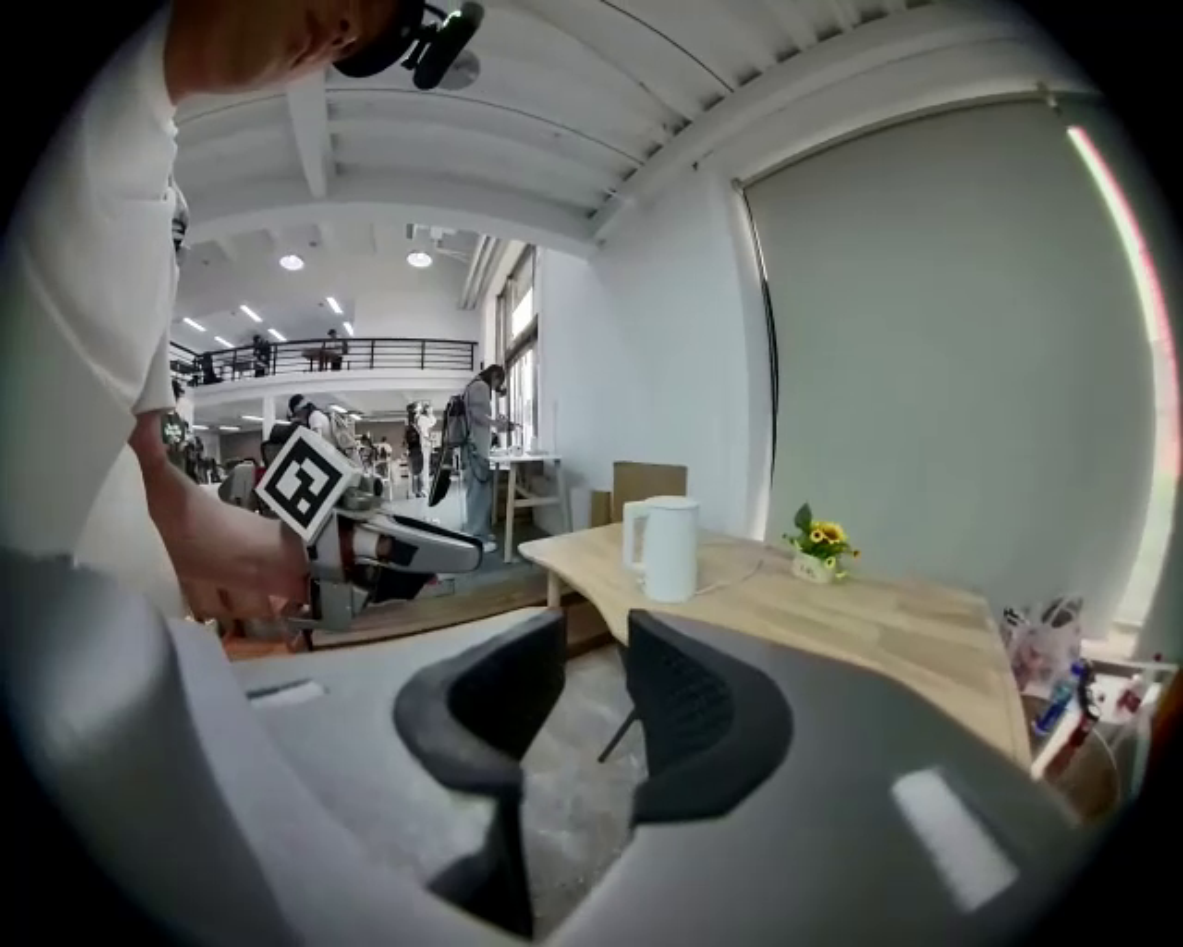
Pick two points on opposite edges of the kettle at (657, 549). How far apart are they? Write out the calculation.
Physical size ~ 17.2 cm
Edge pixels: (623, 549), (695, 549)
Size in pixels = 695 - 623 = 72 px
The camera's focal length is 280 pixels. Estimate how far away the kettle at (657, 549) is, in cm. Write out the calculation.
Distance from the camera = focal length * physical size / size in pixels = 280 * 17.2 / 72 = 66.9 cm
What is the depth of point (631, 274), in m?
1.62
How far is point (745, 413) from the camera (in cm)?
109.1
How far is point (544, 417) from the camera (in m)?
2.99
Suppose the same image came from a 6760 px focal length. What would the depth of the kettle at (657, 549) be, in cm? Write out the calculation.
Distance from the camera = focal length * physical size / size in pixels = 6760 * 17.2 / 72 = 1614.9 cm
